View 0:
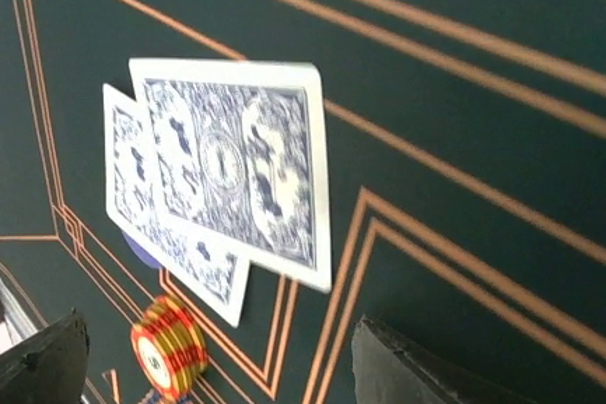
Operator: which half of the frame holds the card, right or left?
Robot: Left.
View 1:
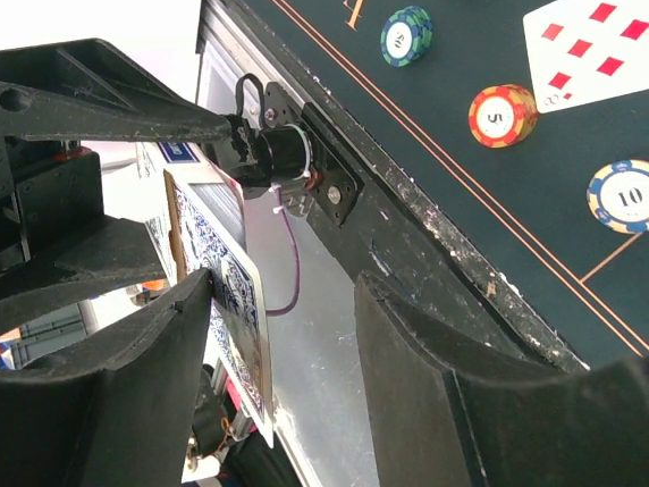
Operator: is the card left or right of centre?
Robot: Right.
